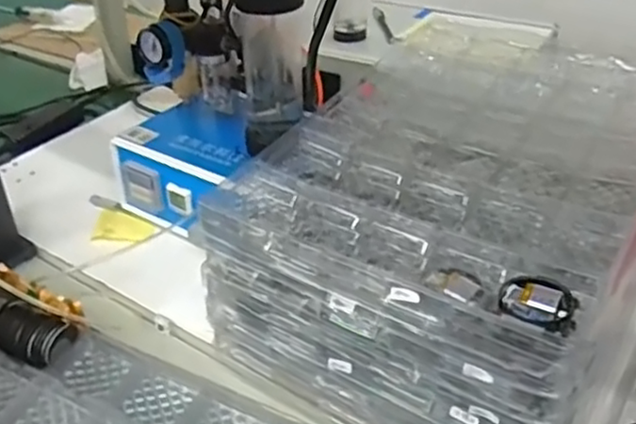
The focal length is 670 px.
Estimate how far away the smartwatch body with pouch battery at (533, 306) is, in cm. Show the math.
Edge pixels: (497, 294), (575, 324)
True span ≈ 5.4 cm
Apparent span = √((575 - 497)² + (324 - 294)²) = 84 px
Distance from the camera = focal length × true span / apparent span = 670 × 5.4 / 84 = 43.1 cm
